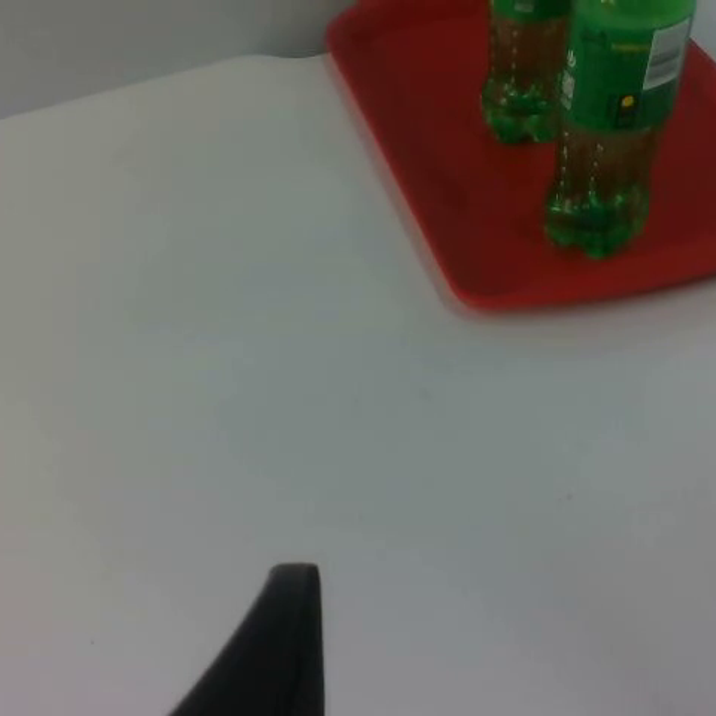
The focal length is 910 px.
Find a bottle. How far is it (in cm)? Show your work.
Pixel: (628, 44)
Edges: (563, 114), (661, 132)
Size in pixels = √((661 − 563)² + (132 − 114)²) = 100 px
Real size ≈ 5.4 cm
Distance = focal length × real size ÷ size in pixels = 910 × 5.4 ÷ 100 = 49.1 cm
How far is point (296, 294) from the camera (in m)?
0.570
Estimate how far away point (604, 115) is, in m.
0.494
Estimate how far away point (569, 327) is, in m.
0.536
